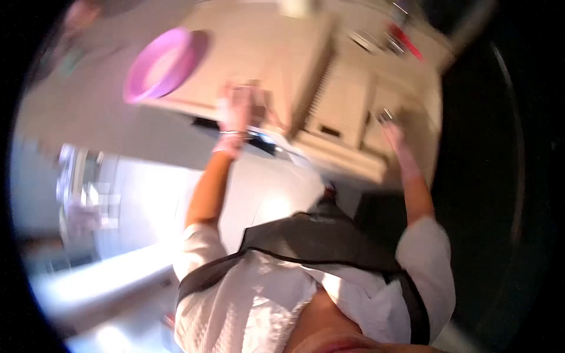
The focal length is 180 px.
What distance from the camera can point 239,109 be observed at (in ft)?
1.239

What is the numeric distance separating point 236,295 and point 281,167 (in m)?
1.261

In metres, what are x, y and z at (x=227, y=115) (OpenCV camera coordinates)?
(-0.137, -0.144, 0.378)

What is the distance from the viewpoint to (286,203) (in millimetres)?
1417

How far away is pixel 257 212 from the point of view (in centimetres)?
142.6

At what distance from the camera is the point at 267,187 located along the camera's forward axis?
141.8cm

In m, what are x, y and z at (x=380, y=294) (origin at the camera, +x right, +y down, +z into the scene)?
(0.107, 0.135, 0.156)

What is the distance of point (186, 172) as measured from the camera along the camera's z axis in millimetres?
1092

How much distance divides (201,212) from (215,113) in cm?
24.7

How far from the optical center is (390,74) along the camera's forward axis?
712 millimetres

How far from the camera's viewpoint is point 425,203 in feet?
1.106

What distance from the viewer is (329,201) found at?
1.322 m

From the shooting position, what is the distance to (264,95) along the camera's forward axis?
46.0 cm

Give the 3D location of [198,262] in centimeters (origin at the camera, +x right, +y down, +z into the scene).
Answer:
(-13.0, 12.3, 21.9)
